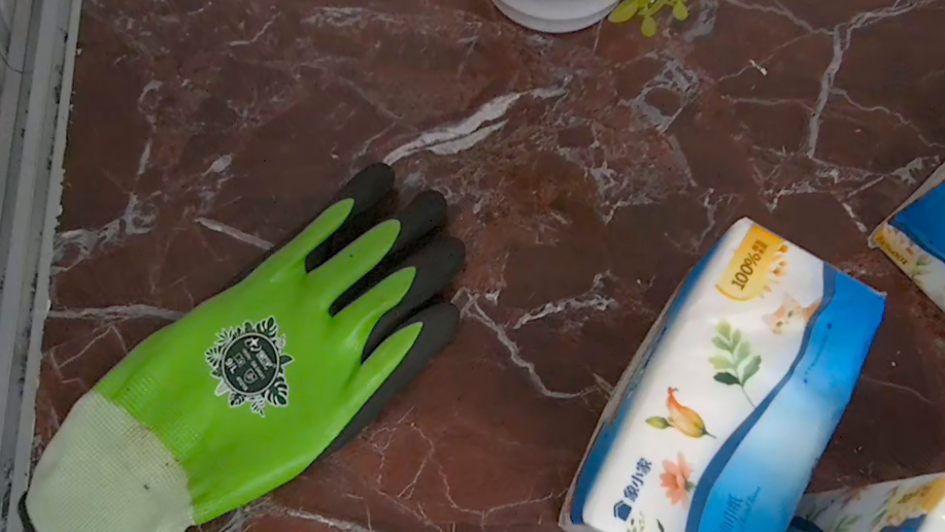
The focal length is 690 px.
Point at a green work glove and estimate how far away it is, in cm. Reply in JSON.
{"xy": [248, 387], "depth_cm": 33.6}
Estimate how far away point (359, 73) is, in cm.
39.7
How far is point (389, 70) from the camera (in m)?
0.398
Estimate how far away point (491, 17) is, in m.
0.406
